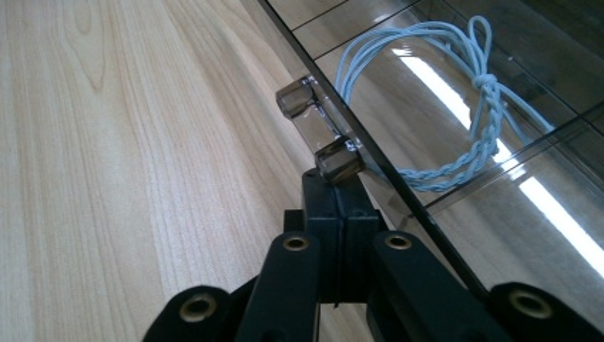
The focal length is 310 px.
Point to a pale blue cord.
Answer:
(455,107)

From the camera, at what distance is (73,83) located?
0.163 meters

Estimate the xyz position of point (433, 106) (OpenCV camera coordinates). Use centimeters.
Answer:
(6.0, -2.9, 14.0)

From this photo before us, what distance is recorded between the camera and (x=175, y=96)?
0.504 feet

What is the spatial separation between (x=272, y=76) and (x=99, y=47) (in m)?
0.104

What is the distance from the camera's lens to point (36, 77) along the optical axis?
0.546ft

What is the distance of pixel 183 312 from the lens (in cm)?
5.4

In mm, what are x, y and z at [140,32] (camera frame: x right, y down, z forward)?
(-93, -80, 177)

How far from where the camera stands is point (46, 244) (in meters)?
0.124

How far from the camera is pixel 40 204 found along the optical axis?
0.434 ft

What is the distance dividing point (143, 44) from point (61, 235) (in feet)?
0.353

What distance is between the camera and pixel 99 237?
124mm

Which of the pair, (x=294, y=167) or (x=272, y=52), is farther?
(x=272, y=52)

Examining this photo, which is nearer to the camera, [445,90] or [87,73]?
[445,90]

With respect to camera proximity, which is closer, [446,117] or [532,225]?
[532,225]

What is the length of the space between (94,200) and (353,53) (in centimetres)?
13.8

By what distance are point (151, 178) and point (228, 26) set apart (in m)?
0.096

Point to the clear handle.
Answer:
(318, 128)

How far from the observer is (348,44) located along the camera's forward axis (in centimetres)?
16.0
